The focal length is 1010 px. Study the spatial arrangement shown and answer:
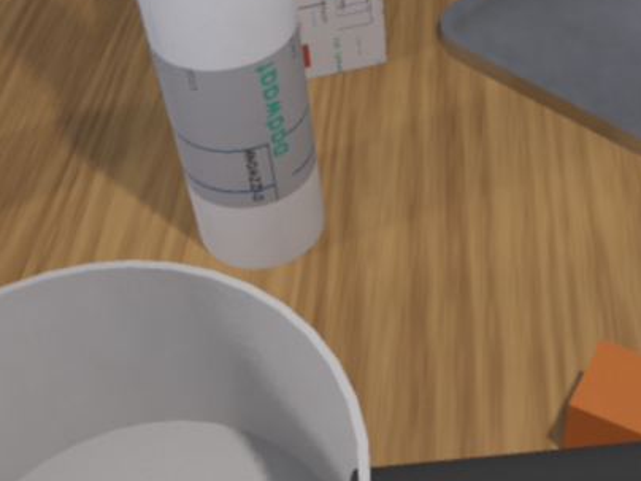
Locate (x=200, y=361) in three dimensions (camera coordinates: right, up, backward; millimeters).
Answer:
(-44, -45, -381)

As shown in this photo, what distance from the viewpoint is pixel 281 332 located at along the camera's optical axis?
1.108ft

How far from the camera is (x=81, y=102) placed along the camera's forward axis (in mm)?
567

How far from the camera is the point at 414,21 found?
0.590m

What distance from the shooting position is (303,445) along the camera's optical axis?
0.383 metres

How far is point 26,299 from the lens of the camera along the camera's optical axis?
0.352 metres

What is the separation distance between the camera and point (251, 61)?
38.6cm

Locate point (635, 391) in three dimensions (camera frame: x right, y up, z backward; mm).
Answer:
(115, -55, -367)

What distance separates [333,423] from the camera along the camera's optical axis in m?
0.338

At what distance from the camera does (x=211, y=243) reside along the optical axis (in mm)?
471

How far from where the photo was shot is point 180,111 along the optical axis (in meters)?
0.411
